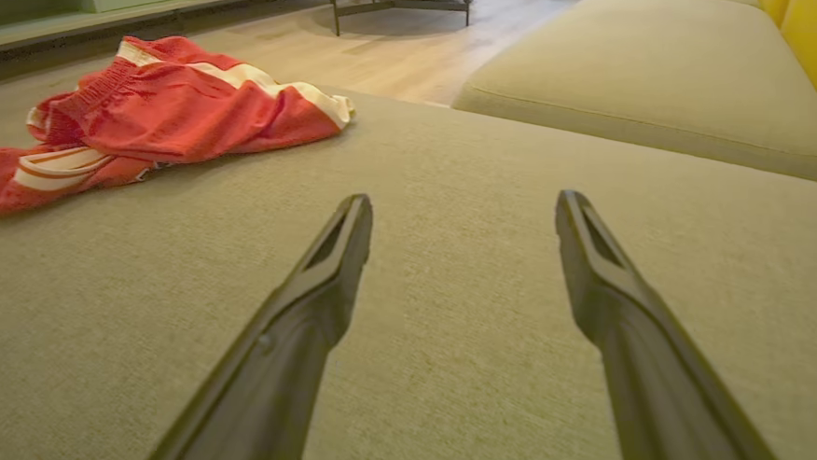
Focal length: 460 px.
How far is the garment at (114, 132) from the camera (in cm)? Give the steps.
Actual size ≈ 10.1 cm
Edges: (100, 70), (127, 184)
Apparent size = √((127 - 100)² + (184 - 70)²) = 117 px
Depth = focal length · actual size / apparent size = 460 · 10.1 / 117 = 39.7 cm
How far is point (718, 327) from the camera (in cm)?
24.9
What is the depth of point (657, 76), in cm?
70.2
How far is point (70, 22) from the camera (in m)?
1.752
